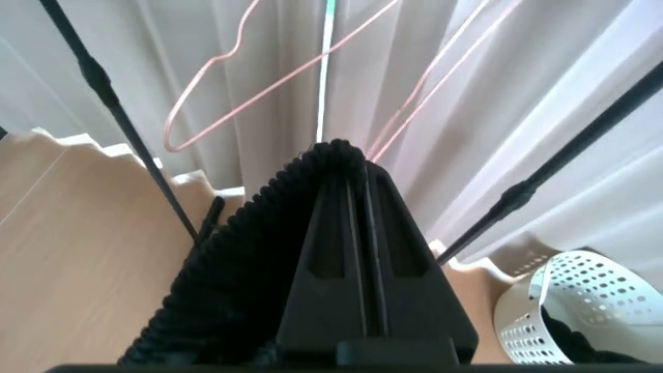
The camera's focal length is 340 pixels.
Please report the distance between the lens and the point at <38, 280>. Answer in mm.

about 1162 millimeters

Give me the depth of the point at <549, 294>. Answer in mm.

about 1260 millimeters

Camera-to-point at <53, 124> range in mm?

about 1348 millimeters

